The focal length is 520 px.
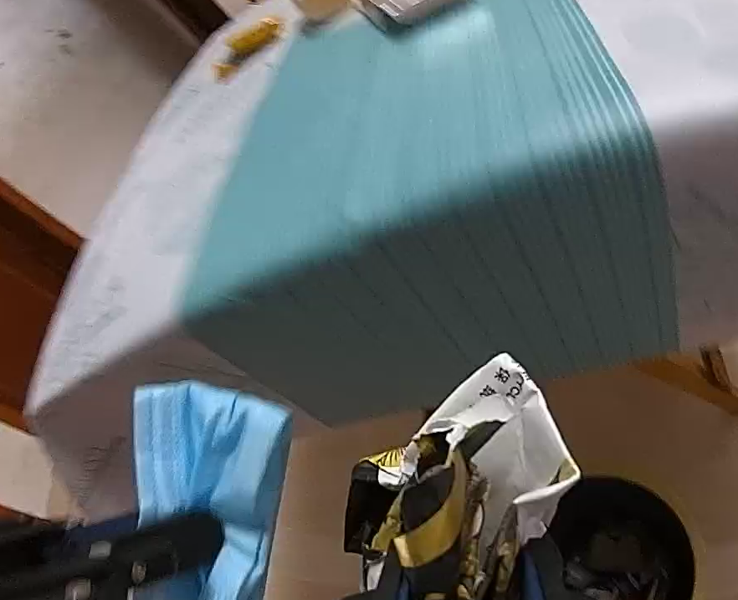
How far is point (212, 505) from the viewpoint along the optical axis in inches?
6.41

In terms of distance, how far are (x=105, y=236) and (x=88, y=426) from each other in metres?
0.181

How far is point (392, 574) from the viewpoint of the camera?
0.304 ft

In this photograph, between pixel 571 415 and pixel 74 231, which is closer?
pixel 571 415

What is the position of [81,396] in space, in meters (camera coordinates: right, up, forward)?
(-0.209, -0.055, 0.323)

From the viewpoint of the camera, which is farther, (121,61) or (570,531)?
(121,61)

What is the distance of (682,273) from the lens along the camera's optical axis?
190 mm

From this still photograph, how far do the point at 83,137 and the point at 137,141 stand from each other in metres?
0.374

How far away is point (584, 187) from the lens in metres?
0.172

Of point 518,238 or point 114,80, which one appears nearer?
point 518,238

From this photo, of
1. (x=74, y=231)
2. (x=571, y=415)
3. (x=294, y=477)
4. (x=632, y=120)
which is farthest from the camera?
(x=74, y=231)

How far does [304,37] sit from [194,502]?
40.8 centimetres

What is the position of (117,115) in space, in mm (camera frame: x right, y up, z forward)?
(-1431, 1098, 2520)

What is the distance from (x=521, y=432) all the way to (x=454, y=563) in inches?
1.27

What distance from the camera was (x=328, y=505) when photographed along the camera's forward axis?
918 mm

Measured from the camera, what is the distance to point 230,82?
0.473 metres

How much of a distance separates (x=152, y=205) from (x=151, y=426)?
0.906ft

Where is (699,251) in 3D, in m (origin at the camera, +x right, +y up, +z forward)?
(0.131, 0.026, 0.179)

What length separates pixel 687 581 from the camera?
38.9 cm

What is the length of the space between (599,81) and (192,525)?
22.4cm

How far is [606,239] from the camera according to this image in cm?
18.5

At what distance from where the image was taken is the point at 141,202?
1.370 feet

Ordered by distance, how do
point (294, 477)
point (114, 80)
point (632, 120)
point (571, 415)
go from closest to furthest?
point (632, 120) < point (571, 415) < point (294, 477) < point (114, 80)
